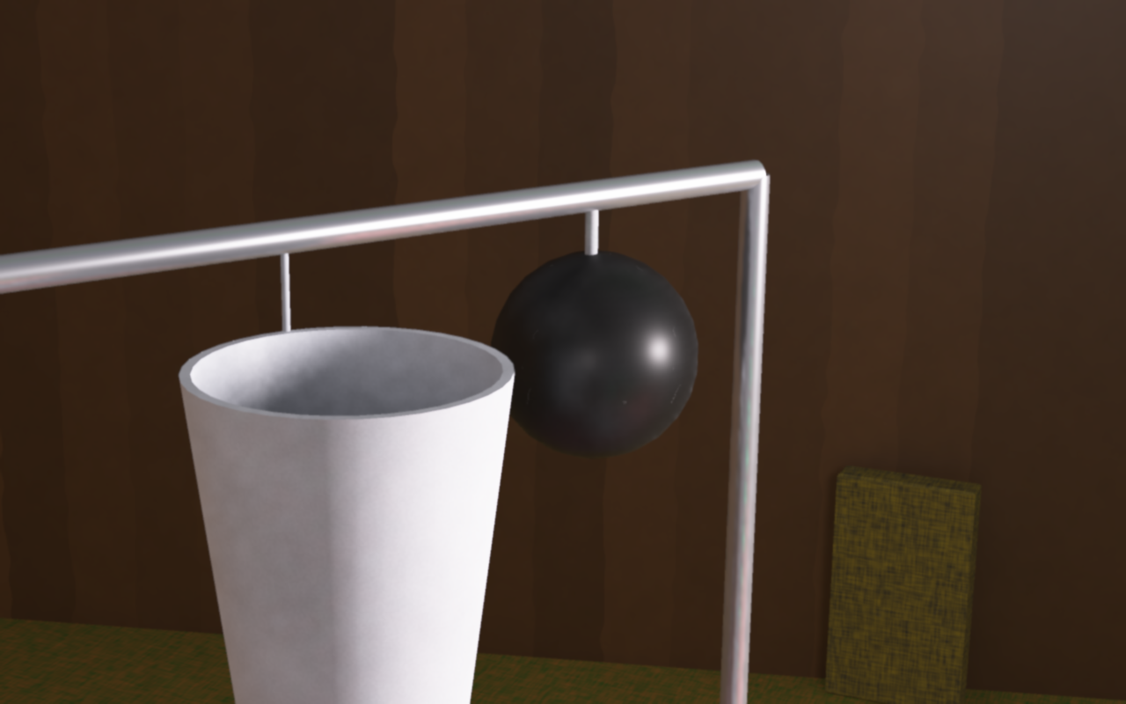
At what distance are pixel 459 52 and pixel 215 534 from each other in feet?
8.653

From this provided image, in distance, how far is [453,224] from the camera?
0.555m

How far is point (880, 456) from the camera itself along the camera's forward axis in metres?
3.147

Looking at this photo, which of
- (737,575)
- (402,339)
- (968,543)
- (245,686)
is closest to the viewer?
(245,686)

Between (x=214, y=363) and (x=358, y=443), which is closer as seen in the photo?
(x=358, y=443)

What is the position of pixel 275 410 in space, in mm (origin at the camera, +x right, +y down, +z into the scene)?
(-81, 16, 531)

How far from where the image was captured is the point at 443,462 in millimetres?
470

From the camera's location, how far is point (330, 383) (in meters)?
0.537

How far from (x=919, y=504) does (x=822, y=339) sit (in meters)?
0.312

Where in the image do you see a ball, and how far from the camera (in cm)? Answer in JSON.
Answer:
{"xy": [596, 354], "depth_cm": 57.2}

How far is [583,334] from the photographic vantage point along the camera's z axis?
0.573 metres

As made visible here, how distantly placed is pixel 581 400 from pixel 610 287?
3.6 centimetres

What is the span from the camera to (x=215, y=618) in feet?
11.164

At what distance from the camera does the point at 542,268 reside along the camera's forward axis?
0.595 m

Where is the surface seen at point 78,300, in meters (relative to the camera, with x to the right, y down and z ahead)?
(-0.843, -0.090, 3.277)

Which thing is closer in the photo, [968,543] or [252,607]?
[252,607]

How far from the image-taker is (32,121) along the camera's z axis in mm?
3202

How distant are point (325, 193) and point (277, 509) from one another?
273.3cm
